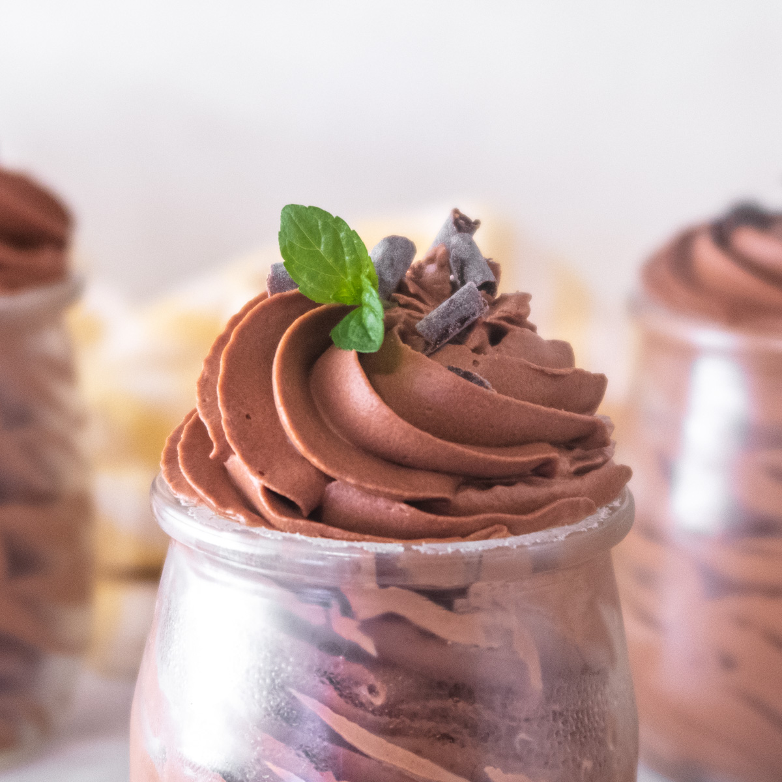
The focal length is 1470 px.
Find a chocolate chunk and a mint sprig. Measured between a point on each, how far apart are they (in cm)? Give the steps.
Chocolate chunk: pixel (452, 317), depth ~ 20.5 cm
Mint sprig: pixel (333, 272), depth ~ 20.2 cm
Difference in the image plane ~ 1.7 cm
Depth difference = 20.5 - 20.2 = 0.3 cm
Distance = sqrt(difference in the image plane**2 + depth difference**2) = sqrt(1.7**2 + 0.3**2) = 1.7 cm
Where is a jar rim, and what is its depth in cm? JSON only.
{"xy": [429, 555], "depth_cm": 18.0}
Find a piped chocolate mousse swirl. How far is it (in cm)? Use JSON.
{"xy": [396, 413], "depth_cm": 20.1}
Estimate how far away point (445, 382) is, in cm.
20.0
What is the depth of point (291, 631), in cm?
18.7
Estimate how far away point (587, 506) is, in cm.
19.6
